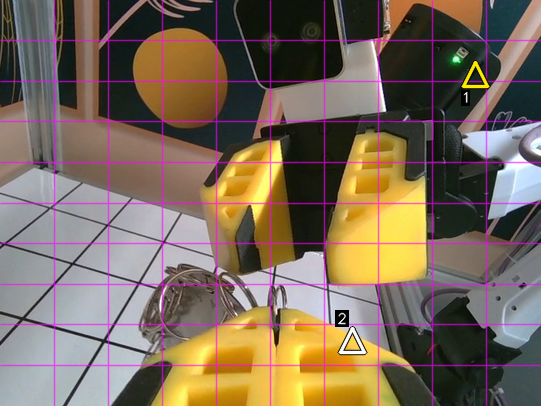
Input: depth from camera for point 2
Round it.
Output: 7 centimetres.
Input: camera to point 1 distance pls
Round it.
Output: 21 centimetres.
